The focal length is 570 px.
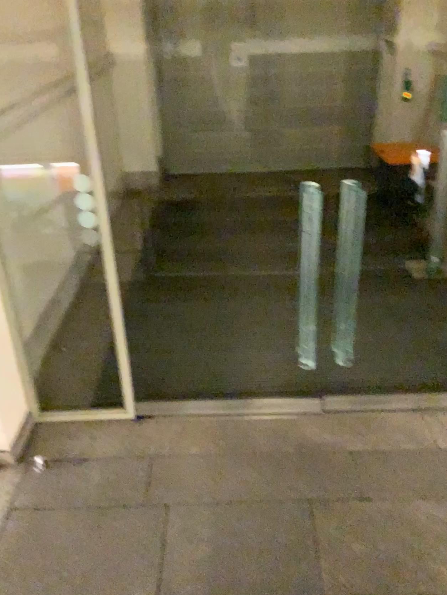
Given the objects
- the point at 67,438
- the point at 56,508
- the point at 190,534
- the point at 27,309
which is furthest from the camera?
the point at 27,309

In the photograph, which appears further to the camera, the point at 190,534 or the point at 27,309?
the point at 27,309

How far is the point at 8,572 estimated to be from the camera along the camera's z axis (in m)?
2.82

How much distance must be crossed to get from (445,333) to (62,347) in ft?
9.93

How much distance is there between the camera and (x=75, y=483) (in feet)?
10.8

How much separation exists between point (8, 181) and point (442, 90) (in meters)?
3.58

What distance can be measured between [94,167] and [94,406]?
171 cm

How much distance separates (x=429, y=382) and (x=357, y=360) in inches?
20.7

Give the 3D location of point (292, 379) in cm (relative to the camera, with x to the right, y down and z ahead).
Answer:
(48, 57, 401)

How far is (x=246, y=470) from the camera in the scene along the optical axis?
3.35m

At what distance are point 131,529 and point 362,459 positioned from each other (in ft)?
4.53

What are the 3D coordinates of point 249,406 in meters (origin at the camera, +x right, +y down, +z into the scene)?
(0.17, 0.71, 3.77)

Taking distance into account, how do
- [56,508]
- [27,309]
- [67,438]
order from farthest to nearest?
[27,309] > [67,438] > [56,508]

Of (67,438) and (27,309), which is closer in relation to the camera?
(67,438)

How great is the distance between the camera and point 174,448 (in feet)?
11.6

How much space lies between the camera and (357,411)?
3.77 meters

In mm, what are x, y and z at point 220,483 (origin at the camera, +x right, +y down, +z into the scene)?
(-18, 1051, 3258)

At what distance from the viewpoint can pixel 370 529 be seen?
9.76ft

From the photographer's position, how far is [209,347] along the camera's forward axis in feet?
14.8

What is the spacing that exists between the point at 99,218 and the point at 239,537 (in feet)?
5.96

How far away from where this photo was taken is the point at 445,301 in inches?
194

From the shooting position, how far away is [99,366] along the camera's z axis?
4286mm
